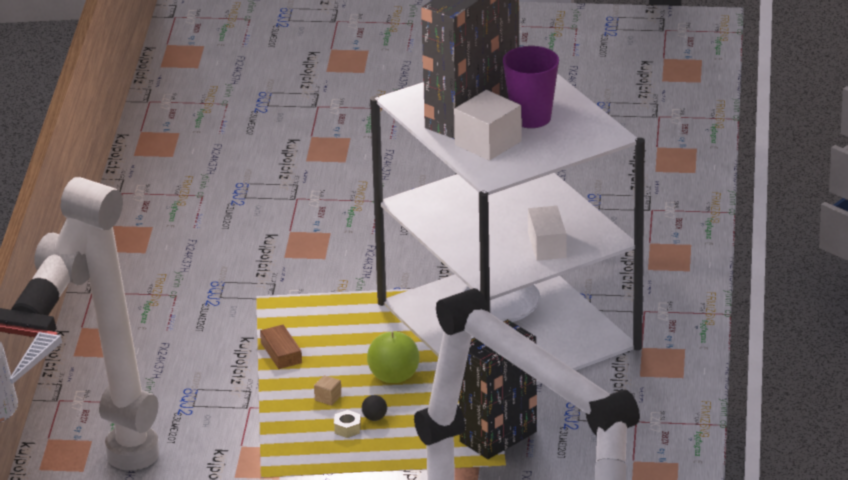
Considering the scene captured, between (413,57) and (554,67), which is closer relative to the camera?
(554,67)

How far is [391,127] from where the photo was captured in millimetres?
6235

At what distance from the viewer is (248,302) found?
19.026 ft

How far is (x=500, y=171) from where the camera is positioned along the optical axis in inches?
212.27

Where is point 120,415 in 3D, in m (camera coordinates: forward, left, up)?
(5.386, 0.452, -0.261)

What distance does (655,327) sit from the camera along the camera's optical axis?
5.715m

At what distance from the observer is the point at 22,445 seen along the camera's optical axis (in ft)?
18.019

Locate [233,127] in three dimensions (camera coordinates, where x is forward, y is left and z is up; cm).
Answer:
(624.7, 32.9, 19.4)

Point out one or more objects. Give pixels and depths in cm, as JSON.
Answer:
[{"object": "cup", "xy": [532, 82], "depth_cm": 543.4}, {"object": "box", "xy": [464, 54], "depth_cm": 541.0}]

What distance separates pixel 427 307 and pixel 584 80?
2.483 feet

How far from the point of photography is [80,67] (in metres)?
5.895

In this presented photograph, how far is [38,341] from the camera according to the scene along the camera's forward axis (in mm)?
5085

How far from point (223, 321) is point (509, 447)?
569 mm

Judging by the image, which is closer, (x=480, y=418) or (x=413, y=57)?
(x=480, y=418)

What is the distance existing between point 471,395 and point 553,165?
1.195 feet

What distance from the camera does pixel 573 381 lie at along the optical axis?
4.971 metres

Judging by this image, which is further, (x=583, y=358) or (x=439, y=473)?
(x=583, y=358)

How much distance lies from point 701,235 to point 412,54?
767 millimetres
